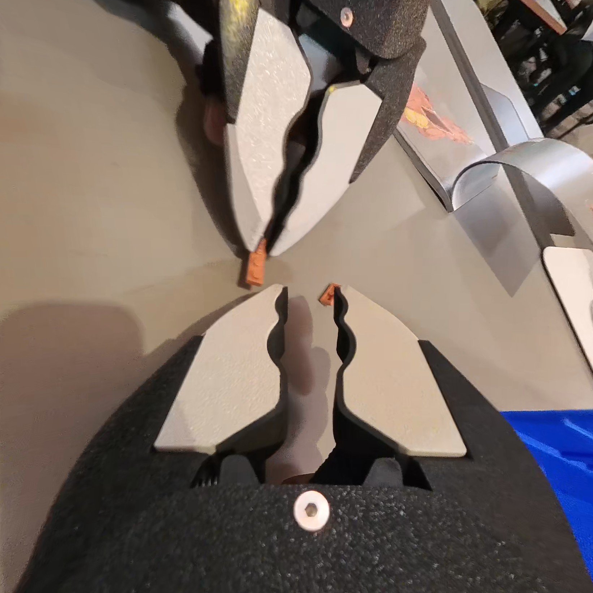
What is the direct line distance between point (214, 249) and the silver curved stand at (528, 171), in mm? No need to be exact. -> roughly 244 millimeters
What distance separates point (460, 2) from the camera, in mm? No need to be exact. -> roughly 530 millimeters
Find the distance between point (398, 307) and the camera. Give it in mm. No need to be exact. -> roughly 205 millimeters
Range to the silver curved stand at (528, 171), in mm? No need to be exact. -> roughly 221 millimeters
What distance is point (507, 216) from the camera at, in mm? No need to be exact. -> roughly 326 millimeters
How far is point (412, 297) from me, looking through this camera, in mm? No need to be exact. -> roughly 214 millimeters
